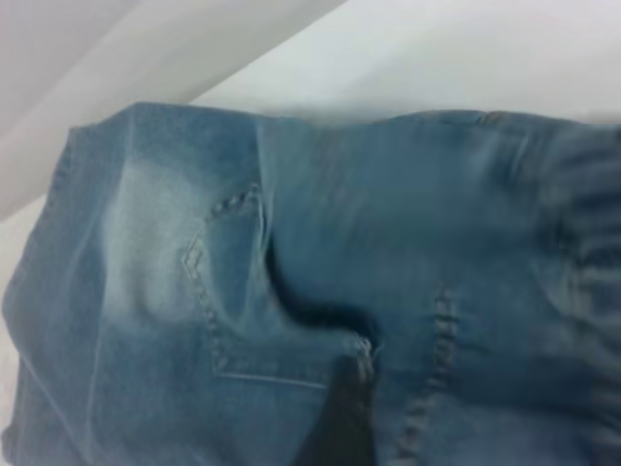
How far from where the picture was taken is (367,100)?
31.9 centimetres

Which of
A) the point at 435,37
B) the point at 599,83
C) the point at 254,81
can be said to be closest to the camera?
the point at 599,83

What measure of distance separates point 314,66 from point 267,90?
40 mm

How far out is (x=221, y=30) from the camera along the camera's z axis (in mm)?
444

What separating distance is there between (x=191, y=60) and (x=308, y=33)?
145mm

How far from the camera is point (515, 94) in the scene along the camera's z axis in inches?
10.34

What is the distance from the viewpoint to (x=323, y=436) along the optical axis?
0.096 metres

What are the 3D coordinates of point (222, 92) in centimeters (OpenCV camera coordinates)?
(-5.7, -10.0, 40.7)

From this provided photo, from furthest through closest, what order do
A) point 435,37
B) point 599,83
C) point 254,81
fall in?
1. point 254,81
2. point 435,37
3. point 599,83

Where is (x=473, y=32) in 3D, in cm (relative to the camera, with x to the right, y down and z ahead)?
(8.0, -9.8, 28.3)

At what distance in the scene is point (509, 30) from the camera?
0.270 meters

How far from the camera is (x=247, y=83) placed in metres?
0.390

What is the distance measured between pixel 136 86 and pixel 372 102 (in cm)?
26.6

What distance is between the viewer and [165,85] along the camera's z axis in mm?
500

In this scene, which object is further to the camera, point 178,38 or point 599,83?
point 178,38

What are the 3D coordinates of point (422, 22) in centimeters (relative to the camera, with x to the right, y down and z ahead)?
(6.0, -11.1, 30.4)

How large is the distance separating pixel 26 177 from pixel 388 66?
1.503 feet

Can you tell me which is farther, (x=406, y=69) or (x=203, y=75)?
(x=203, y=75)

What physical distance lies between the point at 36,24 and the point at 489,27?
32.6cm

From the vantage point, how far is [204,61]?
1.522 feet

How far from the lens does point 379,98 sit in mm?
313

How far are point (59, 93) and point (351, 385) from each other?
0.480m

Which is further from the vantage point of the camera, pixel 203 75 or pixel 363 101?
pixel 203 75
